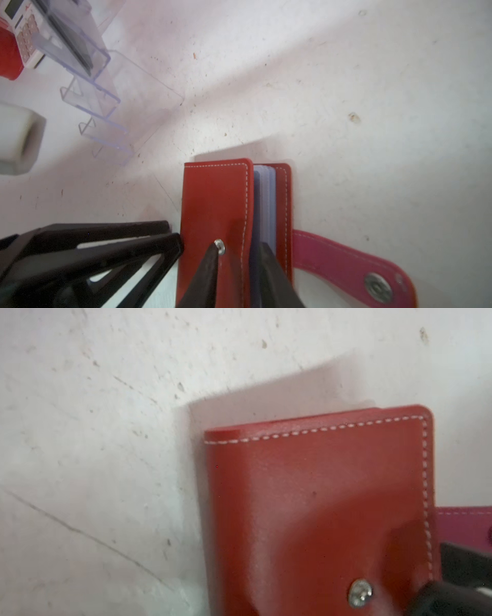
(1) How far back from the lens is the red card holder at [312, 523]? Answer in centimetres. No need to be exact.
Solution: 10
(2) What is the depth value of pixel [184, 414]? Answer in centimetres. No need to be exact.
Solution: 10
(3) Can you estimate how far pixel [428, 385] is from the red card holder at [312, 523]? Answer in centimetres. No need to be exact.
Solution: 10
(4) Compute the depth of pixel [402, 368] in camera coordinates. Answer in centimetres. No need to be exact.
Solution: 16
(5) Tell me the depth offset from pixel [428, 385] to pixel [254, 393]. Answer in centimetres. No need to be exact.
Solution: -6
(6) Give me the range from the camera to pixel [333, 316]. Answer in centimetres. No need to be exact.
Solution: 13
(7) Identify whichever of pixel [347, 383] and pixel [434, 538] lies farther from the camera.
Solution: pixel [347, 383]
